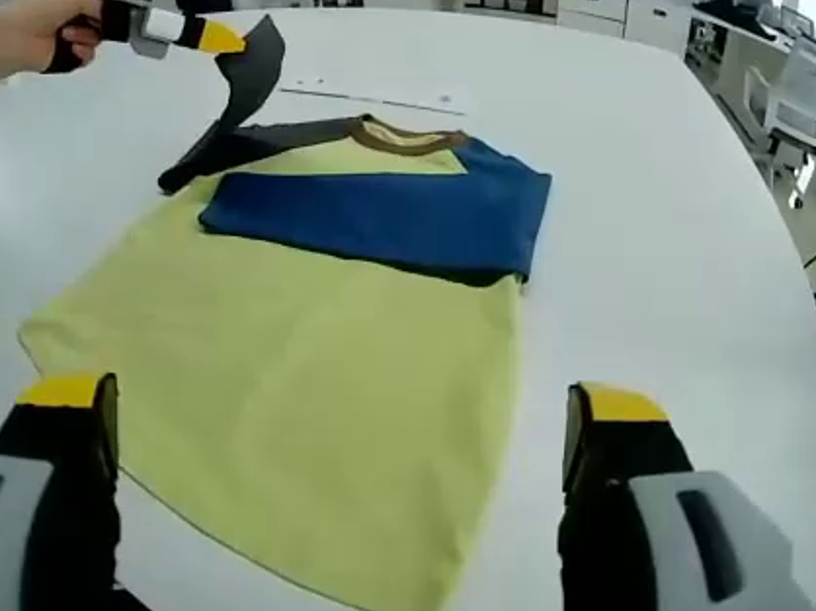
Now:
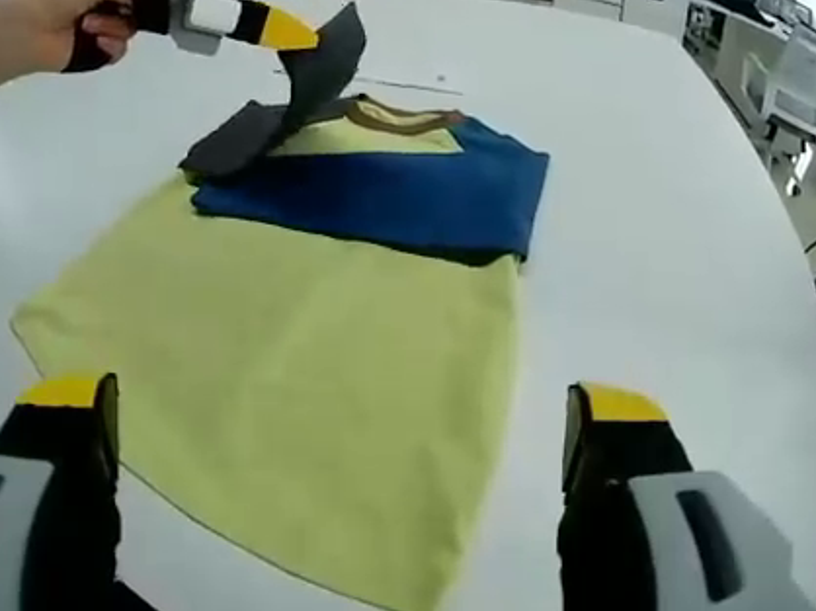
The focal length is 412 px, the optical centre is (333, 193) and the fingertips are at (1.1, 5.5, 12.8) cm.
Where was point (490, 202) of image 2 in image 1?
[493, 222]
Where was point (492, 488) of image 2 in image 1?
[493, 502]
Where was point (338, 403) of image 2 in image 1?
[341, 418]
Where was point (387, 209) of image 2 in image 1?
[390, 229]
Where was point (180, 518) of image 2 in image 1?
[185, 528]
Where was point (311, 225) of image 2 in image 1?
[315, 244]
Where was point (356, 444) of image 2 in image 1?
[359, 458]
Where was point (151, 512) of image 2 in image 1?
[156, 522]
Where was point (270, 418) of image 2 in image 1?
[274, 432]
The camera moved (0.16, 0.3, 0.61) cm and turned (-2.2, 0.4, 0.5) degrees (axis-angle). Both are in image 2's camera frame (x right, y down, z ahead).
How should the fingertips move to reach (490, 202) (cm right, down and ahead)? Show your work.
Same point in image 1: (493, 222)
Lens distortion: small
With the camera's turn undone = (493, 222) rotated by (2.2, -0.4, -0.5) degrees = (490, 205)
Disparity in y = 205 − 202 = 3 px, too small to triangulate
Depth ≈ 31.9 cm
Right of the camera ≈ 12.8 cm
Down from the camera ≈ 0.7 cm
Offset = (right, down, depth) − fingertips = (12.8, 0.7, 31.9) − (1.1, 5.5, 12.8) = (11.7, -4.8, 19.1) cm
Would closing now pinch that exact spot? no
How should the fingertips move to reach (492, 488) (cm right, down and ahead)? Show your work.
Same point in image 1: (493, 502)
Lens distortion: too large to triangulate
Depth ≈ 15.8 cm
Right of the camera ≈ 8.1 cm
Down from the camera ≈ 15.0 cm
Offset = (right, down, depth) − fingertips = (8.1, 15.0, 15.8) − (1.1, 5.5, 12.8) = (7.0, 9.5, 3.0) cm
Would closing now pinch that exact spot? no
